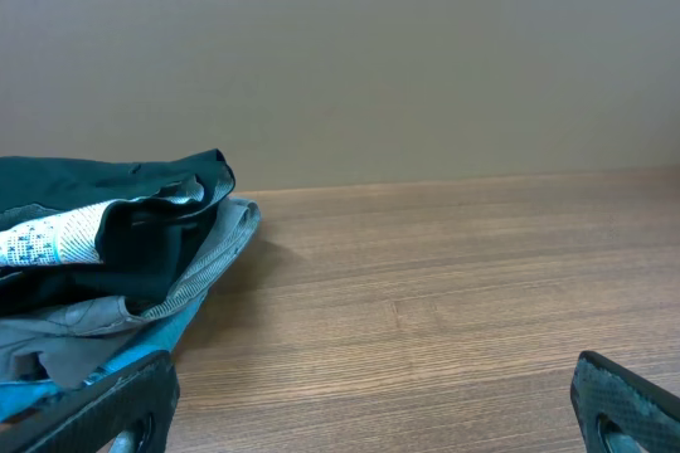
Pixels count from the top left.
[request] would 97 mm of forward travel leave the gripper short of the black cloth at (153, 233)
(yes/no)
[reply] yes
[request] How much do the fingers need to go left or right to get in line with the black cloth at (153, 233)? (in millimetres) A rough figure will do. Leave out the unit. Positive means left.
[reply] 151
